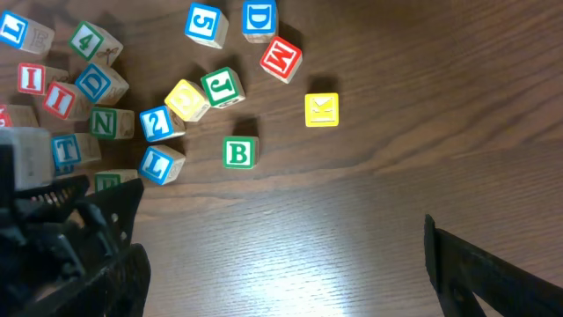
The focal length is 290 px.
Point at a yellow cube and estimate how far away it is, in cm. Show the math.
Location: (321, 102)
Opposite edges: (305, 110), (338, 110)
Size in pixels = 338 − 305 = 33 px
Physical size ≈ 3.0 cm
Distance from the camera = focal length × physical size / size in pixels = 290 × 3.0 / 33 = 26.4 cm
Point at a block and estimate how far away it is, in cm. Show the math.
Location: (163, 161)
Opposite edges: (152, 181), (170, 148)
Size in pixels = √((170 − 152)² + (181 − 148)²) = 38 px
Physical size ≈ 3.7 cm
Distance from the camera = focal length × physical size / size in pixels = 290 × 3.7 / 38 = 28.2 cm
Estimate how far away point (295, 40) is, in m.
0.291
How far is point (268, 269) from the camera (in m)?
0.318
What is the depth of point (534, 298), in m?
0.056
